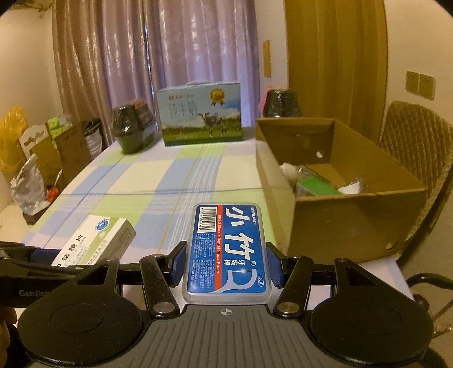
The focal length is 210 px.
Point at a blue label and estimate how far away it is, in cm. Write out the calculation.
Location: (227, 261)
Edges: (190, 248), (262, 248)
Size in the image = 262 - 190 = 72 px
Actual size ≈ 4.2 cm
Depth = focal length × actual size / size in the image = 210 × 4.2 / 72 = 12.2 cm
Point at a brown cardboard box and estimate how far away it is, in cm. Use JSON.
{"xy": [364, 226], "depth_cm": 21.7}
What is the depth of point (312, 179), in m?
0.251
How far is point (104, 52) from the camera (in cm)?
121.3
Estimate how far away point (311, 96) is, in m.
0.732
